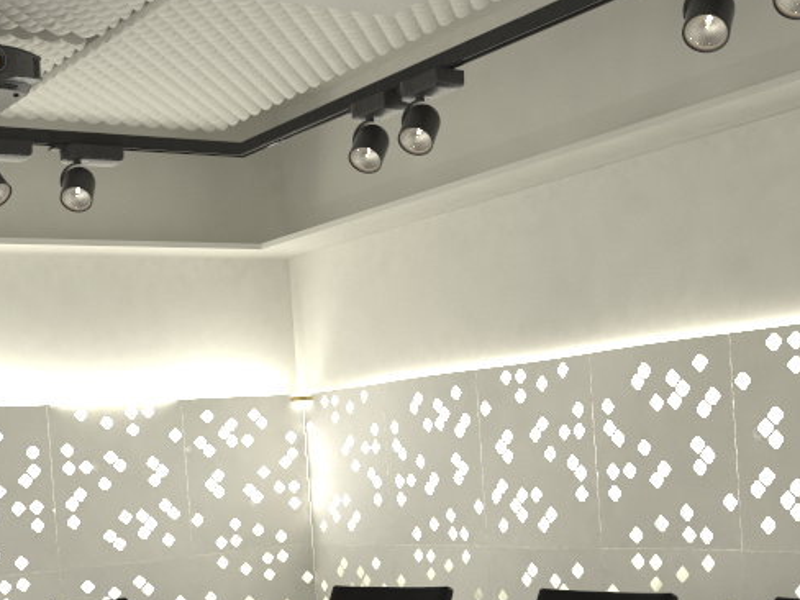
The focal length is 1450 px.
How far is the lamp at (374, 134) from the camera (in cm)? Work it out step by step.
Endpoints: (396, 88), (361, 172)
Physical span: about 24.5 cm
Span in pixels = sqrt((396 - 361)^2 + (172 - 88)^2) = 91 px
Depth = focal length * physical span / span in pixels = 1450 * 24.5 / 91 = 390.4 cm
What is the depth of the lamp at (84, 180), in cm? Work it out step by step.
Endpoints: (81, 144), (81, 212)
Physical span: about 19.6 cm
Span in pixels = 212 - 144 = 68 px
Depth = focal length * physical span / span in pixels = 1450 * 19.6 / 68 = 417.9 cm
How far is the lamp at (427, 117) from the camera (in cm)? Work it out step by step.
Endpoints: (450, 67), (407, 153)
Physical span: about 24.4 cm
Span in pixels = sqrt((450 - 407)^2 + (153 - 67)^2) = 96 px
Depth = focal length * physical span / span in pixels = 1450 * 24.4 / 96 = 368.5 cm
